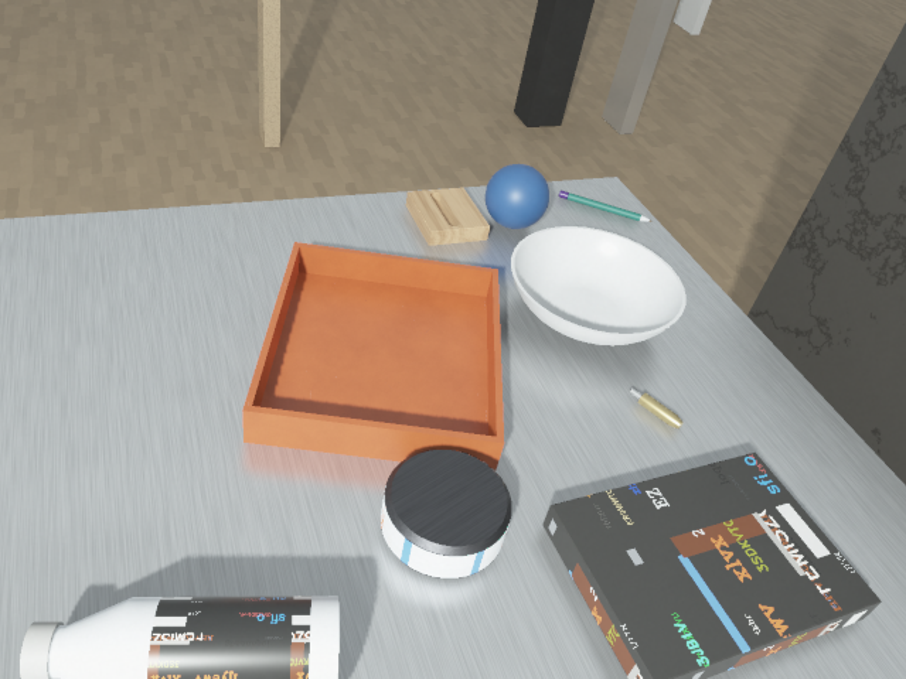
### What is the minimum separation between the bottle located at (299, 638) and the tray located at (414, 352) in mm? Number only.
131

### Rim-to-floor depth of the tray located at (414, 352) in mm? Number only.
29

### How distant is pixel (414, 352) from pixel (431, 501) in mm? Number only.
174

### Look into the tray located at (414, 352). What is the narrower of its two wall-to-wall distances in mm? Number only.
174

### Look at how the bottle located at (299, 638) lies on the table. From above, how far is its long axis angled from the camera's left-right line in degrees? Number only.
6

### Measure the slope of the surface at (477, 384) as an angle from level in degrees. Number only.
0

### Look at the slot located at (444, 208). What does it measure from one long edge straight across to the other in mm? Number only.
13

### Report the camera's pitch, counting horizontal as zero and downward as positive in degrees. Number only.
41

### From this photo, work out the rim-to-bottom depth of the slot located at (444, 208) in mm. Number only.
9

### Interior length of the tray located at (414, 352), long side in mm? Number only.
196

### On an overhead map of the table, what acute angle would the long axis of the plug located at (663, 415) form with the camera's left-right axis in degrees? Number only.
45

